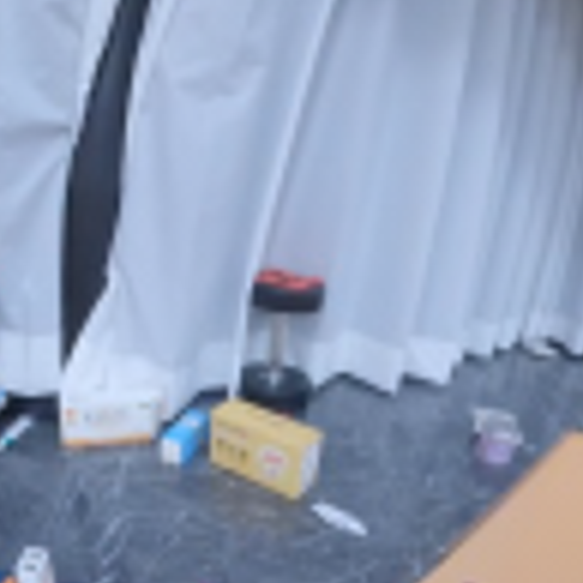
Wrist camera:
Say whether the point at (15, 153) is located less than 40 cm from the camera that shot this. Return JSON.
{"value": false}

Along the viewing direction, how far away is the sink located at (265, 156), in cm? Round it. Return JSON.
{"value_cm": null}

